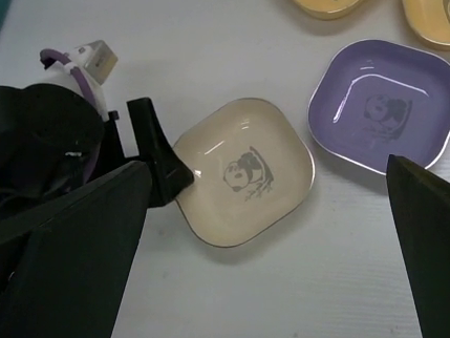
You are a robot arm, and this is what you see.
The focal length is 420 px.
Operator: Suppose the left side of the image were blacked out. Would the purple plate at x=386, y=98 be hidden?
Robot: no
Operator: Which side edge of the image, right or left, would the purple plate at x=386, y=98 reach first if pushed sideways along the shortest route out?
Robot: right
